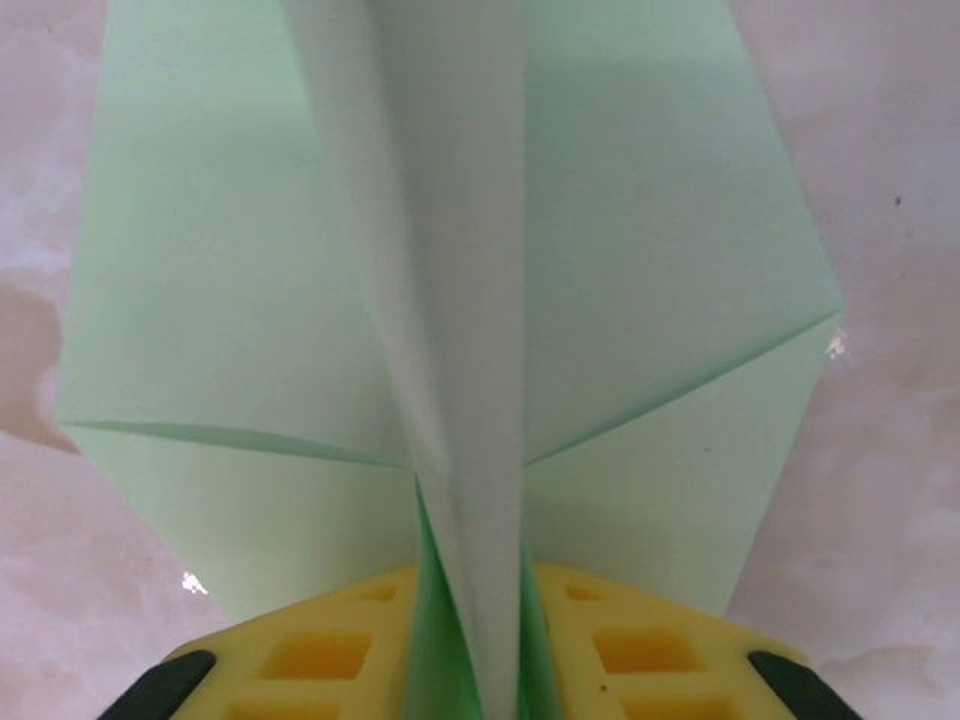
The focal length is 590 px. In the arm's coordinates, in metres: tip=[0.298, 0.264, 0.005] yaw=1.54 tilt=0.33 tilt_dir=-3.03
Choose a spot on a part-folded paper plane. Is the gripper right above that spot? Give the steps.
Part-folded paper plane: at (675, 300)
Spot straight below the gripper: (484, 589)
Error right in the image ≈ 0.029 m
Error up in the image ≈ 0.046 m
Image right, in the arm's axes = (cos(yaw), sin(yaw)) = (cos(1.54), sin(1.54)) = (0.031, 1.000)
Image up, in the arm's axes = (-sin(yaw), cos(yaw)) = (-1.000, 0.031)
Move = error right × image right + error up × image up = 0.029 × (0.031, 1.000) + 0.046 × (-1.000, 0.031) = (-0.045, 0.030) m
Target = tip + move = (0.298, 0.264) + (-0.045, 0.030) = (0.253, 0.294) m
Length of the move = √((-0.045)² + 0.030²) = 0.054 m
Lined up (within 0.02 m)? 0.054 ≥ 0.02, so no
